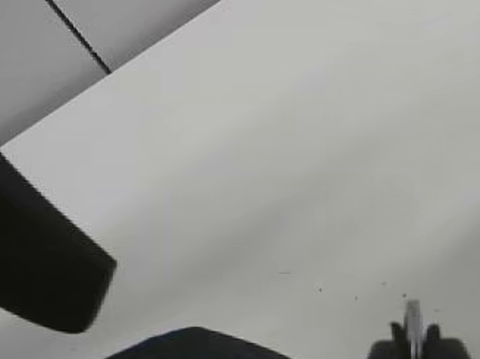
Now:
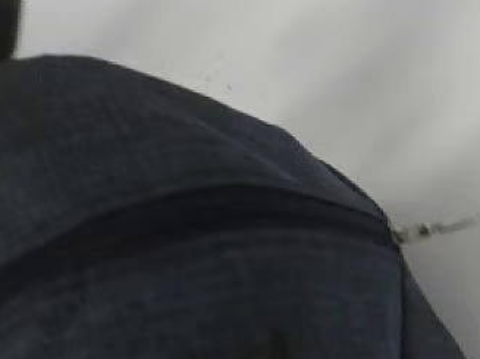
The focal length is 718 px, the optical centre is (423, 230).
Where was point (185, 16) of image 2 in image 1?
[358, 212]
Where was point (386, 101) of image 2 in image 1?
out of view
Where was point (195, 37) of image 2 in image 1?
[365, 233]
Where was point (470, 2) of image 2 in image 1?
out of view
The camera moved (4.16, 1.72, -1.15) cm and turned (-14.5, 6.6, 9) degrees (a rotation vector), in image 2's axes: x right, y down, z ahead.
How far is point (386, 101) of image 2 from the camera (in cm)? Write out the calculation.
Match in image 1: out of view, so can't triangulate
Depth by eye ≈ 35.9 cm
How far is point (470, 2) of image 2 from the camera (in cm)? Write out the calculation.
Match in image 1: out of view, so can't triangulate
Depth by eye ≈ 36.5 cm
